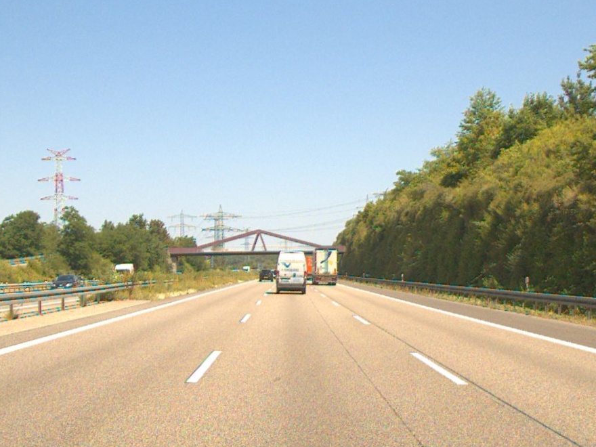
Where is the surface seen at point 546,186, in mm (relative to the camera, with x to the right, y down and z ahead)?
(12869, -1810, 56574)

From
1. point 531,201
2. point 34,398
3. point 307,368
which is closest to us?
point 34,398

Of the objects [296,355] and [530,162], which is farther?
[530,162]

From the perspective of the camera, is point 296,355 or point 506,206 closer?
point 296,355

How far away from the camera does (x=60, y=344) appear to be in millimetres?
22201

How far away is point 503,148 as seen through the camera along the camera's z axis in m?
79.9

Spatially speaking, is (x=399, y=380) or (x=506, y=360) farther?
(x=506, y=360)

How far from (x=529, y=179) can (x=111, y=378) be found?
51.0 metres

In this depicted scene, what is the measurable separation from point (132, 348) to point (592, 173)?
107ft

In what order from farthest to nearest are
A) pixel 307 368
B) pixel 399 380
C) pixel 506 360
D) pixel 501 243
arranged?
pixel 501 243 → pixel 506 360 → pixel 307 368 → pixel 399 380

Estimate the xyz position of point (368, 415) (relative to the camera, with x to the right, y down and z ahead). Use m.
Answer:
(0.75, 1.97, 11.70)

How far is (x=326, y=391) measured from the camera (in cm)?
1423

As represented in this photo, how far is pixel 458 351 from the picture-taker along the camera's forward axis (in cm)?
2151

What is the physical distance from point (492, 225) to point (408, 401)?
56.5 meters

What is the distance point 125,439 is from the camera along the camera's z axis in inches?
388

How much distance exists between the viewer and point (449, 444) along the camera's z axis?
970cm

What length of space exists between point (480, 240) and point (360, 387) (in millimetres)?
57198

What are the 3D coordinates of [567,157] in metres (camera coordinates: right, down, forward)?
(15.87, -3.69, 64.43)

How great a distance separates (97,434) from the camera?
10269 millimetres

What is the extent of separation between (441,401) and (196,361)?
678 cm

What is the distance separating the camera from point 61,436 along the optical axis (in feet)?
33.0

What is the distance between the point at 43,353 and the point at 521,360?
8.53 metres

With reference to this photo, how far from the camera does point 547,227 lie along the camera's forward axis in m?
54.1
